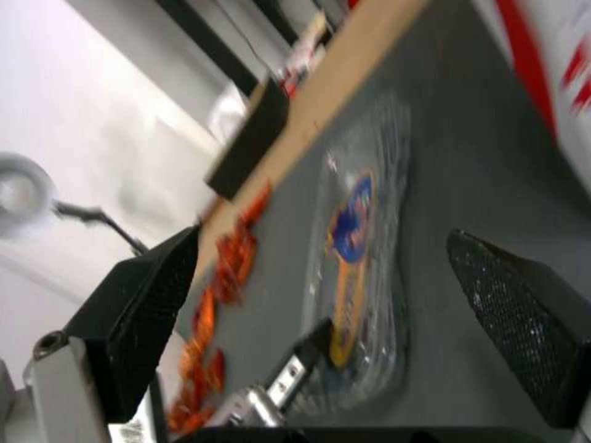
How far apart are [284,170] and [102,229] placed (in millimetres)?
789

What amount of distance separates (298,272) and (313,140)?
0.202m

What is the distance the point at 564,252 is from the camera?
157mm

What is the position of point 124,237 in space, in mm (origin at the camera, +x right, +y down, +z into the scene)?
(-505, 24, 869)

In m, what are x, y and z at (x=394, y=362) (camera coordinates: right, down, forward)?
(0.069, 0.072, 0.211)

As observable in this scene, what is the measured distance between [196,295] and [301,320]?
1.378ft

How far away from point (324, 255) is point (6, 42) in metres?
0.849

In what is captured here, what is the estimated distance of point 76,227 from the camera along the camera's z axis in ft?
3.289

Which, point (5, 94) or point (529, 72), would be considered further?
point (5, 94)

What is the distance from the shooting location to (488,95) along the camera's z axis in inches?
9.45

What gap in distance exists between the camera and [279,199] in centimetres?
50.6

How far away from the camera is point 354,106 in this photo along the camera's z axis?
430 mm

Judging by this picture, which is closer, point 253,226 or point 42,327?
point 253,226

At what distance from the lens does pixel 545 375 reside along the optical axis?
0.074 meters

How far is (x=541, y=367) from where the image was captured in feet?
0.247

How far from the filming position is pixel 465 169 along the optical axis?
229 mm

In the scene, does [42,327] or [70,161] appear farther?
[42,327]
